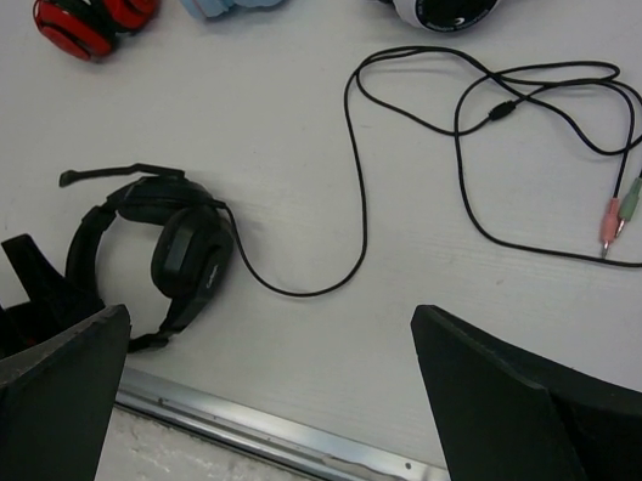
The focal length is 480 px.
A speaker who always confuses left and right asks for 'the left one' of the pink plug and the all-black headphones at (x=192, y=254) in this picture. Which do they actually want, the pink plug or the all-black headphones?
the pink plug
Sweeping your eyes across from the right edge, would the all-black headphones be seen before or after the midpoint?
after
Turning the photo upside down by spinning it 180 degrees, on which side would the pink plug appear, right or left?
left
